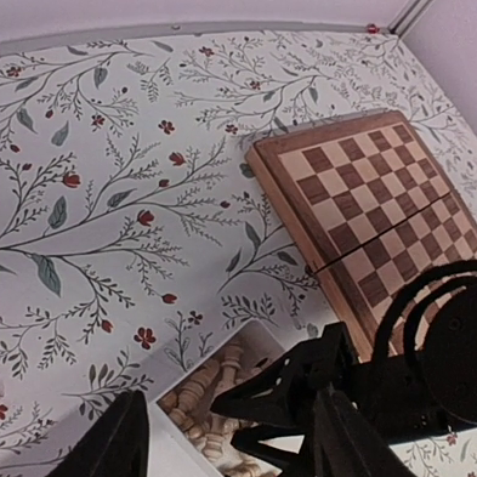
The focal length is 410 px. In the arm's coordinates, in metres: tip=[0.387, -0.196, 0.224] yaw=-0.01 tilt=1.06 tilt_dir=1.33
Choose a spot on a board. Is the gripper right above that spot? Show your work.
Board: at (357, 187)
Going straight down, the gripper lands at: (117, 420)
Offset right in the image ≈ 0.228 m
Offset up in the image ≈ 0.244 m
Image right, in the arm's axes = (cos(yaw), sin(yaw)) = (cos(-0.01), sin(-0.01)) = (1.000, -0.010)
Image up, in the arm's axes = (-sin(yaw), cos(yaw)) = (0.010, 1.000)
Move = offset right × image right + offset up × image up = 0.228 × (1.000, -0.010) + 0.244 × (0.010, 1.000) = (0.230, 0.242) m
New position = tip + move = (0.387, -0.196) + (0.230, 0.242) = (0.617, 0.046) m
Length of the move = √(0.230² + 0.242²) = 0.334 m
Lined up (within 0.02 m)? 0.334 ≥ 0.02, so no
